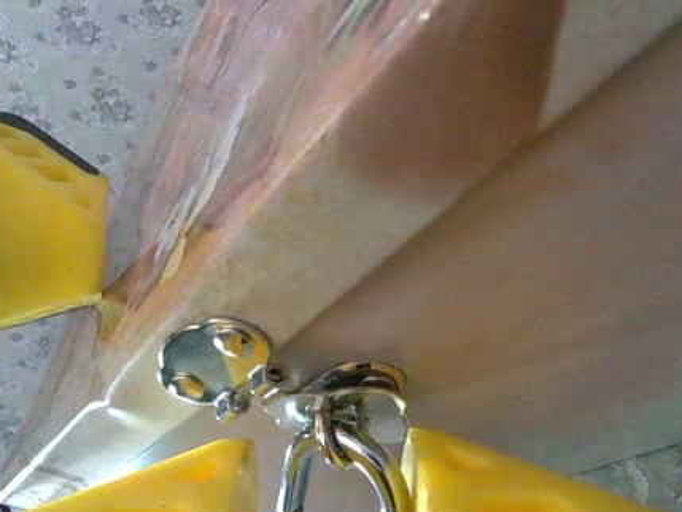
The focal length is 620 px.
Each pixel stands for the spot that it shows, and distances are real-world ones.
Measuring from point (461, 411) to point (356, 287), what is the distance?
0.04 meters

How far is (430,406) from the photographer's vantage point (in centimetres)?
9.7

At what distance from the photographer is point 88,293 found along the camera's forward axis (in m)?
0.13

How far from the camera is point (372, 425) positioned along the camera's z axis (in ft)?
0.31

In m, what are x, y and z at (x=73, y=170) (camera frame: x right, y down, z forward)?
(-0.065, -0.021, 0.148)

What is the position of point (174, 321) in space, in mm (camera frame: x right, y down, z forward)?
(-22, 9, 80)

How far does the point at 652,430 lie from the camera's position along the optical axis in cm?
10.2

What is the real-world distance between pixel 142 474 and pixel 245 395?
17 mm

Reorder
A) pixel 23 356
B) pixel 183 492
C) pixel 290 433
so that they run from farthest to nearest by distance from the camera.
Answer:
pixel 23 356 → pixel 290 433 → pixel 183 492

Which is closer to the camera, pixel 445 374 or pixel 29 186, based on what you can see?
pixel 445 374

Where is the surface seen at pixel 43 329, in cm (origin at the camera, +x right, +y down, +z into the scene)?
(-34.8, 8.6, 71.5)

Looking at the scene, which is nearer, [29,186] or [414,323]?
[414,323]

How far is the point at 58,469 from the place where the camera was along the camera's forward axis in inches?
4.99

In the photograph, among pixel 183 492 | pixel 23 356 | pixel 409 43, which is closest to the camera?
pixel 409 43

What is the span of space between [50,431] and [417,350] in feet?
0.27

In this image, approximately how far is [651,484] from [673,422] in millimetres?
14

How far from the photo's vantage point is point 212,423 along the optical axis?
0.337ft

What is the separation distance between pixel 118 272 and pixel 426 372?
0.07 m

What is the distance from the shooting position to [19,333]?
2.321 ft

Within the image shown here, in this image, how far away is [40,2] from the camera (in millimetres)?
614

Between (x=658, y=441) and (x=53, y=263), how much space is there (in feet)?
0.40

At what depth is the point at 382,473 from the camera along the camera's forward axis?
0.283 ft

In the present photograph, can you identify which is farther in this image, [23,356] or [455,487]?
[23,356]
